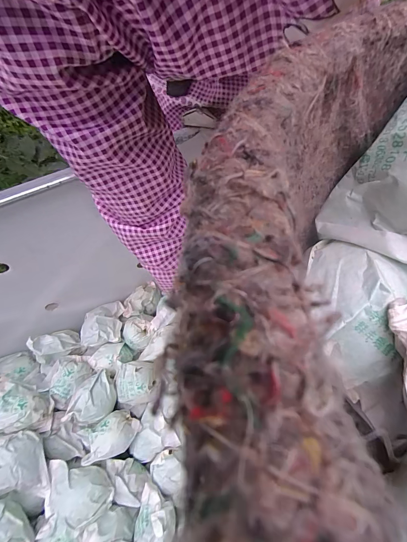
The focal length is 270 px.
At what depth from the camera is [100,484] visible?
1.827ft

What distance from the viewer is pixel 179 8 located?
16.2 cm

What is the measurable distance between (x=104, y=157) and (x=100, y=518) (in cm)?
66.5

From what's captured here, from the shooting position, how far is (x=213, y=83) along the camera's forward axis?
1.423ft

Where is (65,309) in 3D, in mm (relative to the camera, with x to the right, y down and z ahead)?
(-341, 95, 703)

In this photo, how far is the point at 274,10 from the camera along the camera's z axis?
17.2 cm

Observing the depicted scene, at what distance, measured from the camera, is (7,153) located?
0.982 metres

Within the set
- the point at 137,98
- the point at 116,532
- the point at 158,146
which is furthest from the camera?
the point at 116,532

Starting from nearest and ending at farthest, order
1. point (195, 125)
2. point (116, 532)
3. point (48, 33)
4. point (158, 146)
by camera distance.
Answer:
point (48, 33), point (158, 146), point (195, 125), point (116, 532)

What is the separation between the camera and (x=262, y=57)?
0.200m

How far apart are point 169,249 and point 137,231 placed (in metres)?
0.049

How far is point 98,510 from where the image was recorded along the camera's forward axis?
539 millimetres

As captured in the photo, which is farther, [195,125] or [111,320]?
[111,320]

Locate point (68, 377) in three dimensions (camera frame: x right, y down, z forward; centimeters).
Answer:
(-30.8, 24.4, 64.9)

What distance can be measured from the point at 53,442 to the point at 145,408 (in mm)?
198

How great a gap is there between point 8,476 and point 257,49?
2.432ft

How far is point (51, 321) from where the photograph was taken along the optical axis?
0.785 m

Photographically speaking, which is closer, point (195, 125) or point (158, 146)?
point (158, 146)

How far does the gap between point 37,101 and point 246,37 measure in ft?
0.520

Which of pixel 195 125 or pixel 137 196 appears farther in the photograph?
pixel 195 125

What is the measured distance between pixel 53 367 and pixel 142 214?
0.566 m

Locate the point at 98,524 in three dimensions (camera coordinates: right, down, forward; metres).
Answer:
(-0.199, 0.485, 0.544)

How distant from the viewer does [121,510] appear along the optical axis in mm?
565
